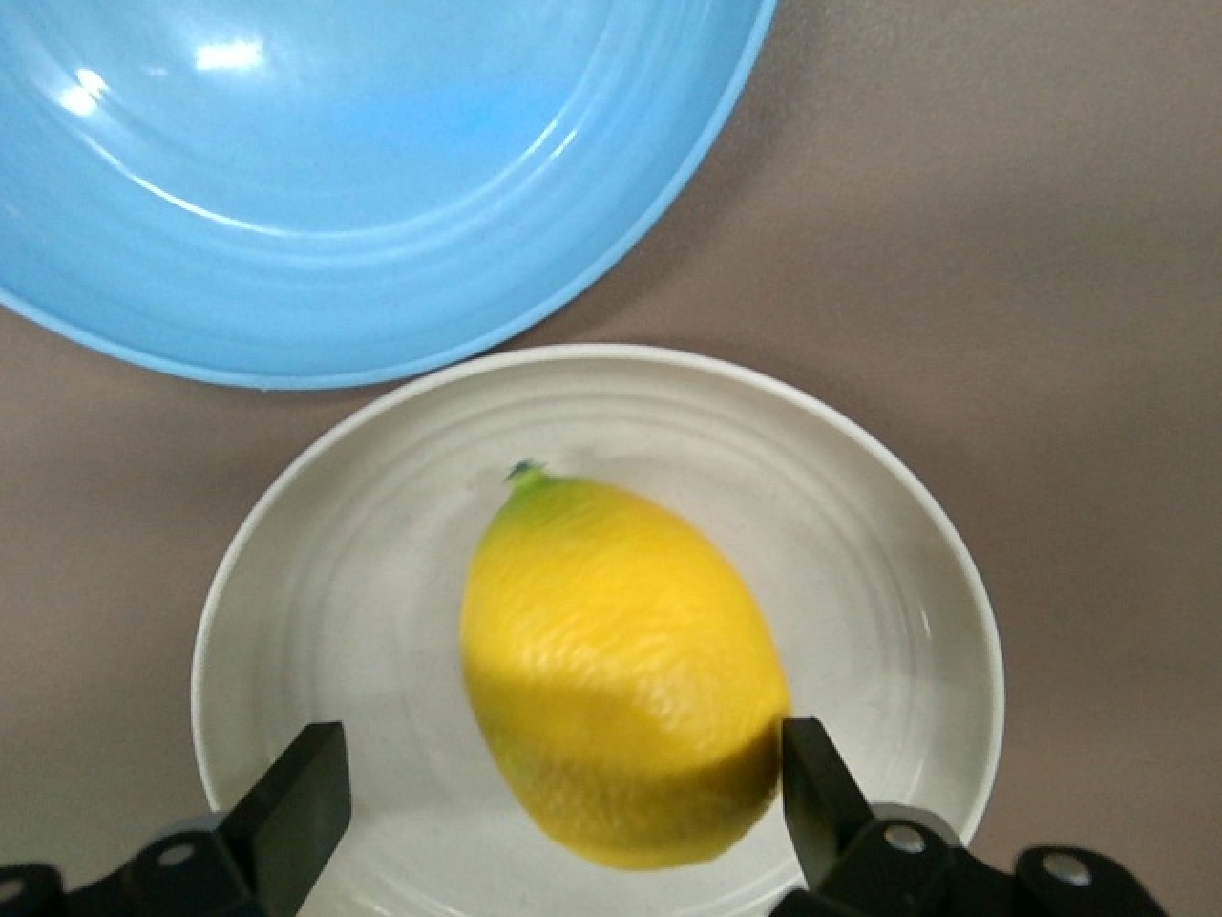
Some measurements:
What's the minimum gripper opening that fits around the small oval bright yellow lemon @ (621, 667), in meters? 0.070 m
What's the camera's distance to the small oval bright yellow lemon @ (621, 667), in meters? 0.139 m
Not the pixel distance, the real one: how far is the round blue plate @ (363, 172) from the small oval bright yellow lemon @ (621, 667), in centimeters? 11.6 cm
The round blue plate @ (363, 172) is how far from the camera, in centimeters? 15.8 cm
